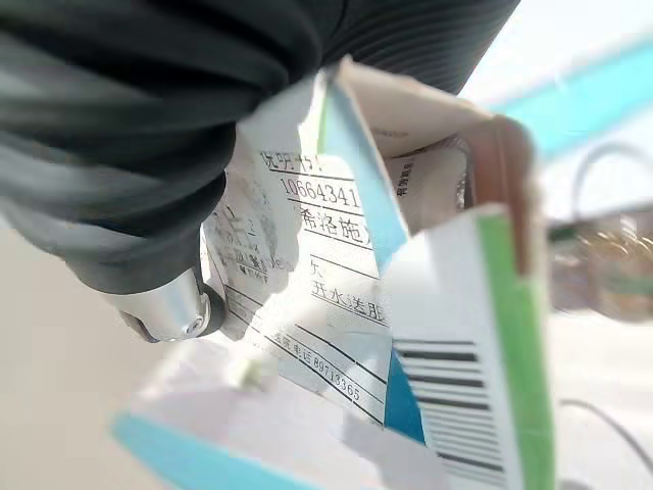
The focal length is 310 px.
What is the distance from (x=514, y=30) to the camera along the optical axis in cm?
13.2

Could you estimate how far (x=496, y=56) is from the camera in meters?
0.140

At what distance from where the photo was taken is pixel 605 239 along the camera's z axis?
0.175 metres

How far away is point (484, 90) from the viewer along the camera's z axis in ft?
0.493
